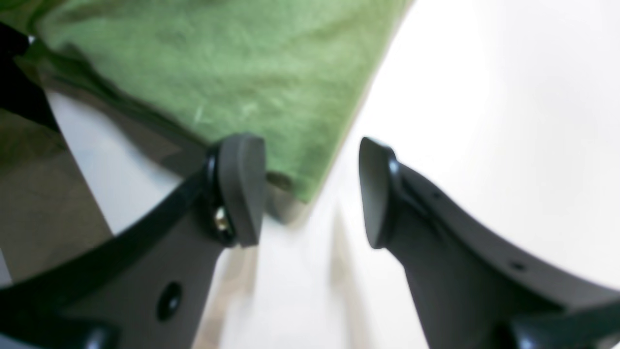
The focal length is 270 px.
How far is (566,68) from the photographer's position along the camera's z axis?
13.4cm

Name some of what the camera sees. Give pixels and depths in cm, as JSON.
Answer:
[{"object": "shirt", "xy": [241, 82], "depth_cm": 14.4}]

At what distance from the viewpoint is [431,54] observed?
142 mm

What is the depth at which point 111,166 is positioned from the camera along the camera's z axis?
0.509 ft

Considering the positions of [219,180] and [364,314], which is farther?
[364,314]

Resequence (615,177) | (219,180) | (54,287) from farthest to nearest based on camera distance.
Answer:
(615,177)
(219,180)
(54,287)

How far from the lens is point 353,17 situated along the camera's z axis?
0.473 feet

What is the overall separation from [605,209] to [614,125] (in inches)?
1.68

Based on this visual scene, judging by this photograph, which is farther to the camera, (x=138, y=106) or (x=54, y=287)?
(x=138, y=106)

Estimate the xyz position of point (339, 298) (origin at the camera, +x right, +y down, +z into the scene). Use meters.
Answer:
(0.015, 0.064, 0.137)

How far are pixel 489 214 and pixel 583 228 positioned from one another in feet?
0.146

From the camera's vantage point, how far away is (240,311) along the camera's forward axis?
0.142m

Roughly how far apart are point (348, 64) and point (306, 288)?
121mm

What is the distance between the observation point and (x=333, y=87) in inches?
5.65

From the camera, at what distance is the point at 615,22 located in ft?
0.437

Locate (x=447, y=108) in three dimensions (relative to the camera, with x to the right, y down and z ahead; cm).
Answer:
(7.1, -3.5, 13.9)

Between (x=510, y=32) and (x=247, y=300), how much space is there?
19.8 centimetres

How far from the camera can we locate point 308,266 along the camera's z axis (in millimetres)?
139
